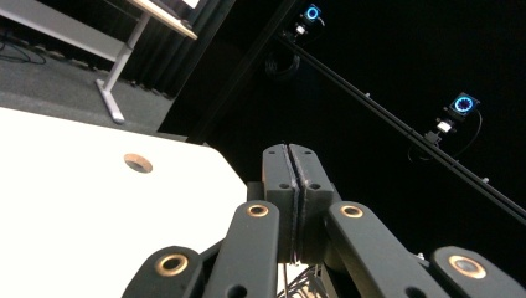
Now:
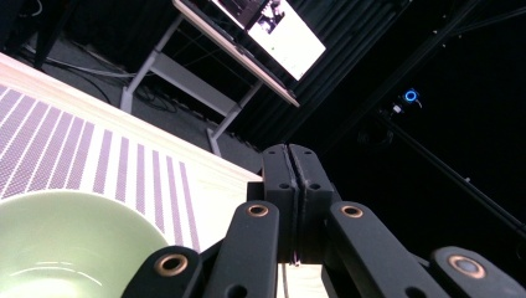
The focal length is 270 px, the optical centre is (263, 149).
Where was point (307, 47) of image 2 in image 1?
out of view
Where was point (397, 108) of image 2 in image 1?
[301, 29]
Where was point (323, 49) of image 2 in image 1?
out of view
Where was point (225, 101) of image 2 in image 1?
[109, 42]
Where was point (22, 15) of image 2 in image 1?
out of view
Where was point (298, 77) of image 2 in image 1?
[193, 5]
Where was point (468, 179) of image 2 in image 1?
[368, 94]
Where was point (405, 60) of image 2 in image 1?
out of view
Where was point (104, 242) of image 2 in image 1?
out of view
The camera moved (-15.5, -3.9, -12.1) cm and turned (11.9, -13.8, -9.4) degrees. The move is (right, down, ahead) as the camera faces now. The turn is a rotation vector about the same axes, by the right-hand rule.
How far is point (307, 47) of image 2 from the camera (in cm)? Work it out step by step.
In image 1: out of view, so can't triangulate
Depth by eye: about 206.7 cm
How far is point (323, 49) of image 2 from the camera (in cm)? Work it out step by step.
In image 1: out of view, so can't triangulate
Depth by eye: about 210.8 cm
